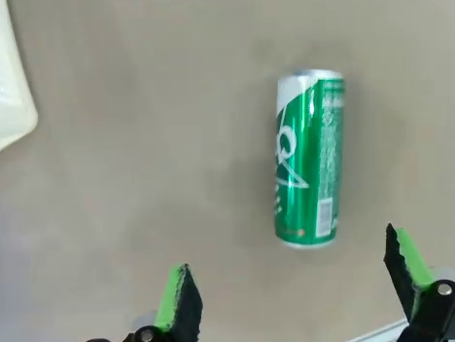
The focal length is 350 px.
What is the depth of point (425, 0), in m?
0.269
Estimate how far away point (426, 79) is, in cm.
28.0
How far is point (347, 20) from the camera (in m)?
0.263
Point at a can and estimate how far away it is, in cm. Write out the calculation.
Location: (309, 160)
Edge pixels: (306, 247), (311, 70)
Apparent size = sqrt((311 - 306)^2 + (247 - 70)^2) = 177 px
Physical size ≈ 12.0 cm
Distance = focal length * physical size / apparent size = 350 * 12.0 / 177 = 23.7 cm
